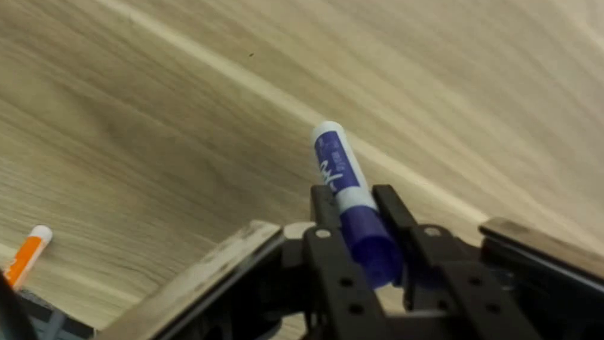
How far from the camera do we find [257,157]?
355mm

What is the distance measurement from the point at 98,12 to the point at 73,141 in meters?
0.108

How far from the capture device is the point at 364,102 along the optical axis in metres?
0.336

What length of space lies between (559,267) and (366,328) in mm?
65

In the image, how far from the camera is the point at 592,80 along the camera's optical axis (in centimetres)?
34.2

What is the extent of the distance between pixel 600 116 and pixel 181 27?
1.083ft

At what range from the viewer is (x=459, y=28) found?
1.033 ft

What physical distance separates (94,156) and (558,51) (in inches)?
14.50

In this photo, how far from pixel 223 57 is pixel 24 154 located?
194 mm

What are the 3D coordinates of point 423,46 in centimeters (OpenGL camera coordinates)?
(8.6, 8.8, -31.9)

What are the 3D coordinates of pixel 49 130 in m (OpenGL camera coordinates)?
(-0.206, 0.032, -0.349)

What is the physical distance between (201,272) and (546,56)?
1.046 feet

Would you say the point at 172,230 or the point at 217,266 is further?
the point at 172,230

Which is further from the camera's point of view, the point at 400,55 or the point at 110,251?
the point at 110,251

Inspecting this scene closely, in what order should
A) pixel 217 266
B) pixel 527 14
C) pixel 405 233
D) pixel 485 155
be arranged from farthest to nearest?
pixel 485 155 > pixel 527 14 > pixel 405 233 > pixel 217 266

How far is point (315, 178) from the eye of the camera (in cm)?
36.3

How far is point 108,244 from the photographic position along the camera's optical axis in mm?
402

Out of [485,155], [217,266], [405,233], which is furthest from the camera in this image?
[485,155]

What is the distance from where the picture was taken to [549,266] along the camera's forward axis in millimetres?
119

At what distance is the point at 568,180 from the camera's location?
0.384m

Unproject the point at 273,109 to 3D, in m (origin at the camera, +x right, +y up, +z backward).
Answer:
(-0.022, 0.046, -0.336)

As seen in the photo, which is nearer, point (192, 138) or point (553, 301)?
point (553, 301)

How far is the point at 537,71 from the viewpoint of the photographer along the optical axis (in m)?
0.334
